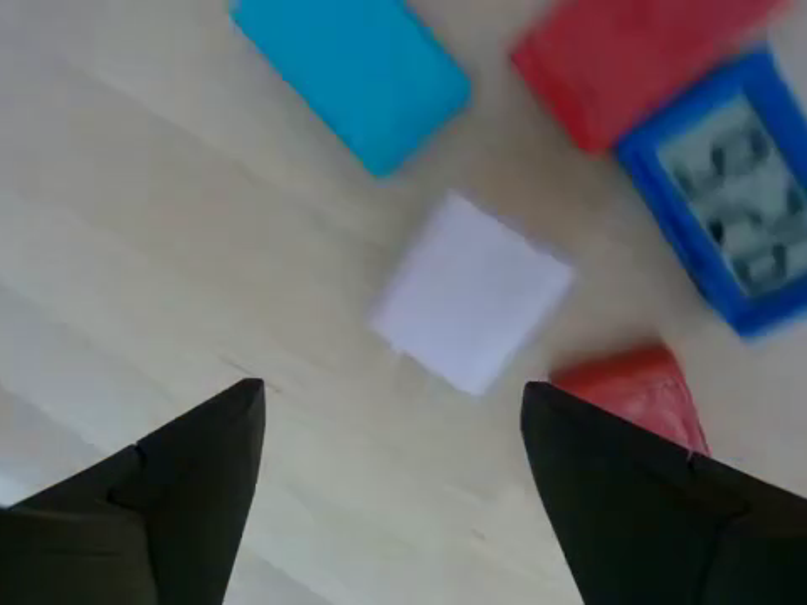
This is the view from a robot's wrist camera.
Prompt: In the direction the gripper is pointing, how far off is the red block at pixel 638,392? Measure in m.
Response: 0.039 m

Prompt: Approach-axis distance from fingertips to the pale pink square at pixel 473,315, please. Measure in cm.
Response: 4.2 cm

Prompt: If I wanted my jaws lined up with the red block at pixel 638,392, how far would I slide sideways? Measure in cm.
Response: Right 7.4 cm

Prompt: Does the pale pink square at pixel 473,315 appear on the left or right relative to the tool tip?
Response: Right

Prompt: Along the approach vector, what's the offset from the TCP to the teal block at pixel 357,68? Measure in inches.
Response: 2.5 in

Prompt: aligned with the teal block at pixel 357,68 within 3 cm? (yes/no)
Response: No

